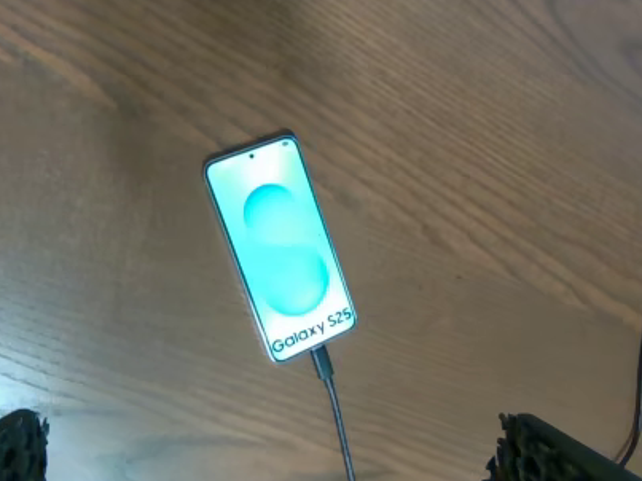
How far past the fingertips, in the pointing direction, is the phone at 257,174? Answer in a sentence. The approach depth from the fingertips to the phone at 257,174 is about 26.7 cm.
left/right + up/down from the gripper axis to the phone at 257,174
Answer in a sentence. The gripper should go 0.9 cm to the left and 2.9 cm down.
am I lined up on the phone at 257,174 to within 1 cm No.
